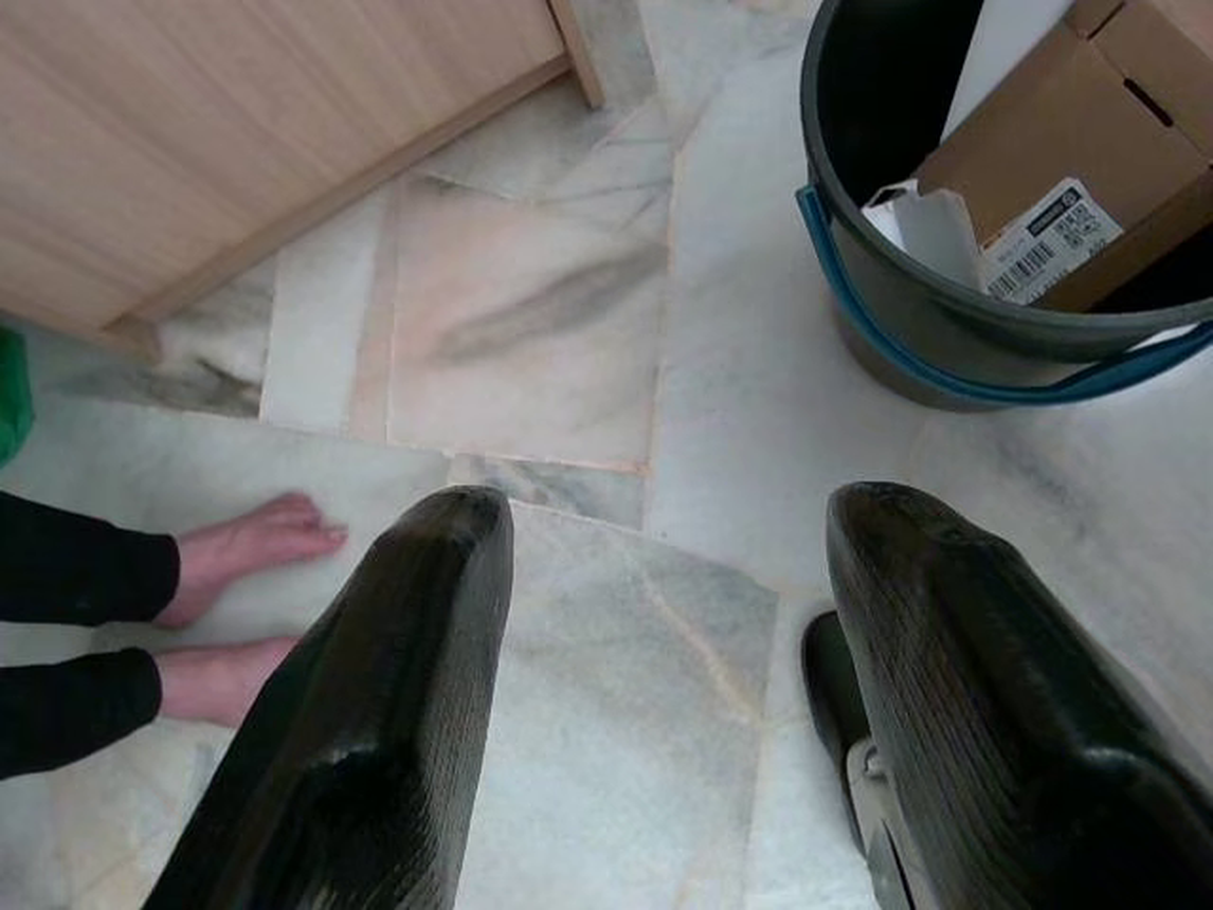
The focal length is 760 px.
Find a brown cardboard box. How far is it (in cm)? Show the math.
Position in the image: (1105, 109)
Opposite edges: (1035, 51), (1174, 246)
Span in the image = sqrt((1174 - 1035)^2 + (246 - 51)^2) = 239 px
Physical span: about 15.3 cm
Depth = focal length * physical span / span in the image = 760 * 15.3 / 239 = 48.7 cm
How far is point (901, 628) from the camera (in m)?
0.077
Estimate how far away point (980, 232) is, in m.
0.539
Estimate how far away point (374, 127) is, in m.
0.701
